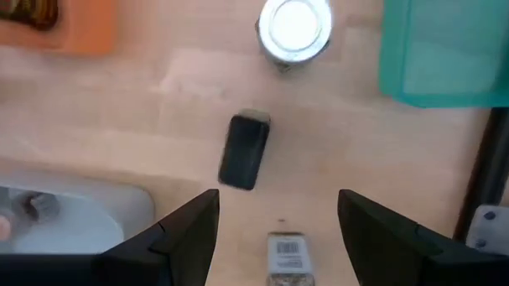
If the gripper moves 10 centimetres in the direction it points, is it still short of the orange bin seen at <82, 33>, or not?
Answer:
yes
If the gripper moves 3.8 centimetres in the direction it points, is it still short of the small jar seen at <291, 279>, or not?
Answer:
yes
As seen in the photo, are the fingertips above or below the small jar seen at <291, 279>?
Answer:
above
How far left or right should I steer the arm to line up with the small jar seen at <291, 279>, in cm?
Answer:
right: 2.3 centimetres
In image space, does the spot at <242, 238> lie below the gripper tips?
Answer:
yes
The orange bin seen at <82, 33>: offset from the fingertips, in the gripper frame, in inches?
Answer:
left: 6.7 inches / up: 2.8 inches / forward: 7.0 inches
